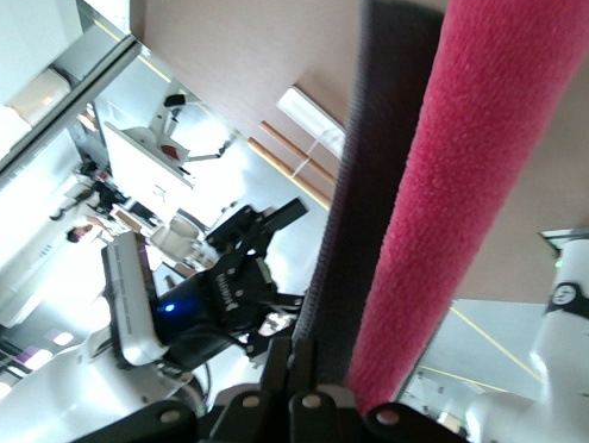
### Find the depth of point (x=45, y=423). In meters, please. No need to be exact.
0.47 m

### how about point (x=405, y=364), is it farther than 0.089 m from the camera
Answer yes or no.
yes

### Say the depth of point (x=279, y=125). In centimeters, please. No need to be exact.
114 cm

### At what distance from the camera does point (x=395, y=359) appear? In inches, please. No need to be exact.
7 in

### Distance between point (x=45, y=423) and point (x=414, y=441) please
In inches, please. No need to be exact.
19 in

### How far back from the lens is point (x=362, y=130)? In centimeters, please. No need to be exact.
19 cm

